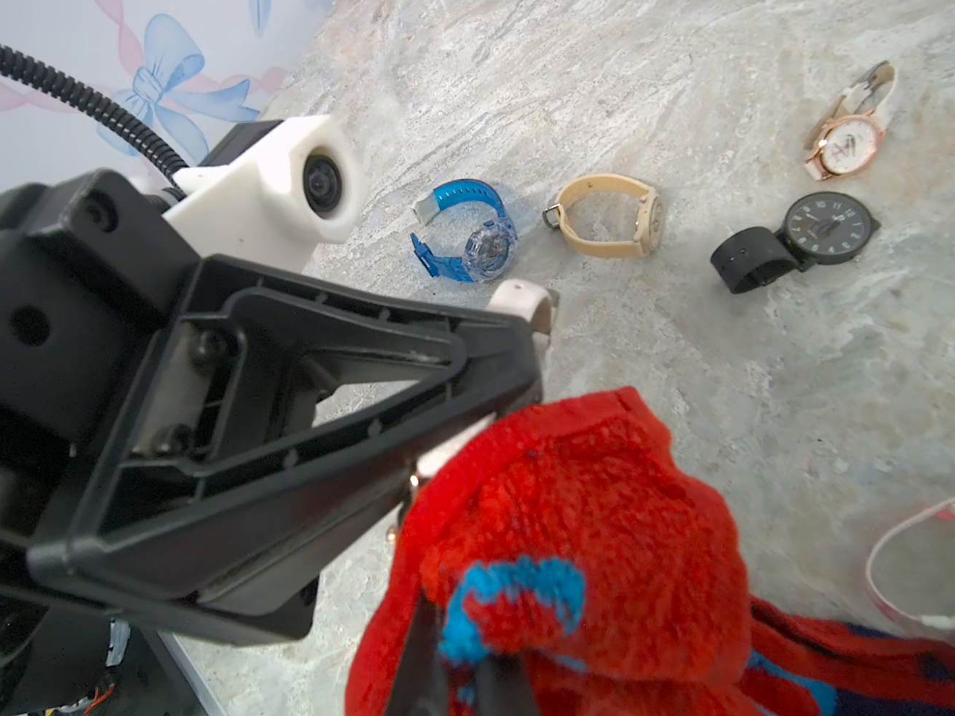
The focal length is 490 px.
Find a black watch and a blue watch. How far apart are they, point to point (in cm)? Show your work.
Black watch: pixel (827, 229), depth ≈ 26.0 cm
Blue watch: pixel (488, 251), depth ≈ 32.3 cm
Offset across the image ≈ 18.0 cm
Depth offset = 32.3 - 26.0 = 6.3 cm
Distance = √(offset across the image² + depth offset²) = √(18.0² + 6.3²) = 19.1 cm
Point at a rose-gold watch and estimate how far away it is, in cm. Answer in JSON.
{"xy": [841, 145], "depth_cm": 26.6}
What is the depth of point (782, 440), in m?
0.241
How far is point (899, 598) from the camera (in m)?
0.204
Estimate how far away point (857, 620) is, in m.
0.206
